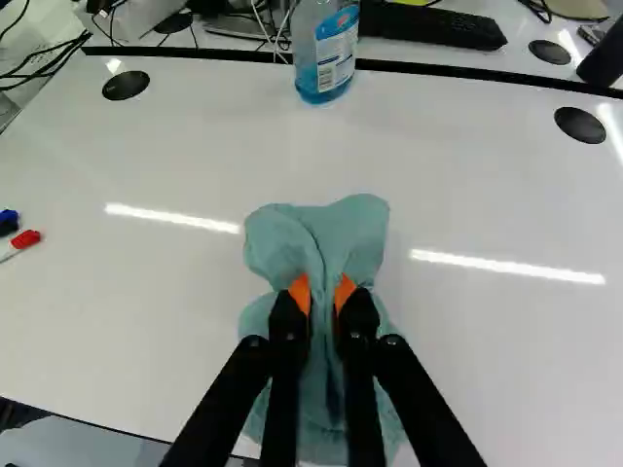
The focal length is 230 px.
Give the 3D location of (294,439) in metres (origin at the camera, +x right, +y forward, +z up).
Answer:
(-0.009, 0.083, -0.071)

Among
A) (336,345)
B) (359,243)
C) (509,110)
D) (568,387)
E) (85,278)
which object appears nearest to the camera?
(336,345)

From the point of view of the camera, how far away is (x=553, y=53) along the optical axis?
0.47 m

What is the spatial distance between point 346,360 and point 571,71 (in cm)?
72.2

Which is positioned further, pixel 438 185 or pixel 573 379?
pixel 438 185

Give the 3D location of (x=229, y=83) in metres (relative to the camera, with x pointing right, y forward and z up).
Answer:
(-0.171, 0.433, 0.300)

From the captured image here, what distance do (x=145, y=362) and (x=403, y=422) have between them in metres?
0.27

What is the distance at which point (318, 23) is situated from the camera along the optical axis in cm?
30.8

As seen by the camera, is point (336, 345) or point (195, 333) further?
point (195, 333)

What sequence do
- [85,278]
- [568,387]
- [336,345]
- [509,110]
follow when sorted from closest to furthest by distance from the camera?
[336,345], [568,387], [85,278], [509,110]

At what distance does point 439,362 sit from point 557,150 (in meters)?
0.40

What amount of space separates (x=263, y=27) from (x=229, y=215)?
15.65 inches

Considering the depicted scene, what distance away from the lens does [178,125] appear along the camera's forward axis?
389mm

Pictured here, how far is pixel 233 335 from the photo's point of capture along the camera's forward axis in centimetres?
25.4

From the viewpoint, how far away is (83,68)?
462 millimetres

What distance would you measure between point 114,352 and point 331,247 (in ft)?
0.90

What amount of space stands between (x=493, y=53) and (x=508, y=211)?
39.0 centimetres

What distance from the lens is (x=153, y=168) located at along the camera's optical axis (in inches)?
13.85

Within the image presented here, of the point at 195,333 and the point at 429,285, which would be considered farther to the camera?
the point at 429,285

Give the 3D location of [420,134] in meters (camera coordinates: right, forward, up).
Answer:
(0.164, 0.377, 0.176)

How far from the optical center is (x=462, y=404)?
0.23m

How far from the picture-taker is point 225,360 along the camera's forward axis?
0.24 metres

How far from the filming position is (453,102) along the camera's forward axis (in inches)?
16.07
